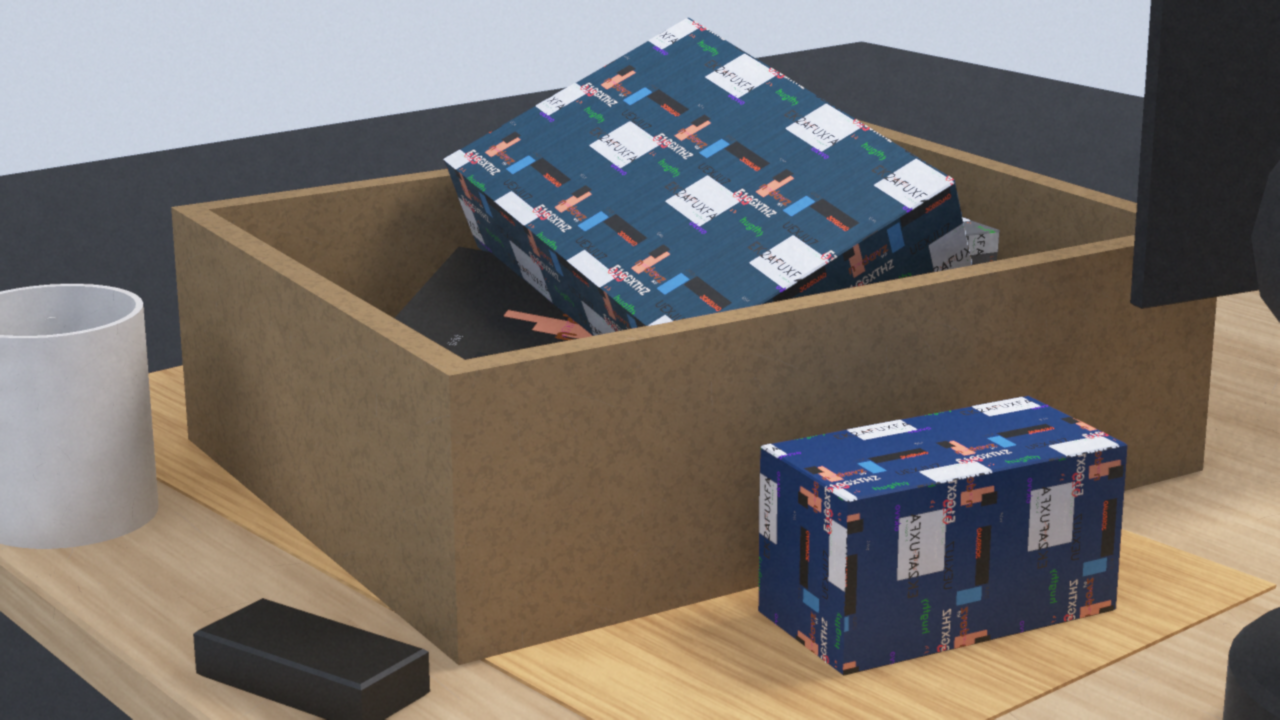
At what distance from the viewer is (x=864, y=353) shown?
936 millimetres

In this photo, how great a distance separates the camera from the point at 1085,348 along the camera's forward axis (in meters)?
1.004

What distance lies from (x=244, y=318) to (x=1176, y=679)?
44.2 centimetres

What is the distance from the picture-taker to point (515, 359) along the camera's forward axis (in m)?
0.851

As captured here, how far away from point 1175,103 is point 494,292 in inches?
13.41

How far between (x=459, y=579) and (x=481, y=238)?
0.986ft

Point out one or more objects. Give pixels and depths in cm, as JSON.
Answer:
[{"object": "mug", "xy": [74, 416], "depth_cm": 97.1}]

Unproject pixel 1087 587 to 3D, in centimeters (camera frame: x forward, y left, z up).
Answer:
(90.5, -18.2, -9.3)

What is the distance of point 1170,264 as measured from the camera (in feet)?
3.095

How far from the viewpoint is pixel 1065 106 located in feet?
20.784

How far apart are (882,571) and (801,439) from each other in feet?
0.236

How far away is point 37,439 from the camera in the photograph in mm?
971

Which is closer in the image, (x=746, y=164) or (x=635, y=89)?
(x=746, y=164)

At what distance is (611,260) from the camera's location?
3.292 feet

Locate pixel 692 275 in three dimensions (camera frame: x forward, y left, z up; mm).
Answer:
(980, -23, 37)

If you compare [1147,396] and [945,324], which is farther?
[1147,396]

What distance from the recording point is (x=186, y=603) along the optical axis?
93.1 centimetres

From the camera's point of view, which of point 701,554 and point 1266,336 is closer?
point 701,554
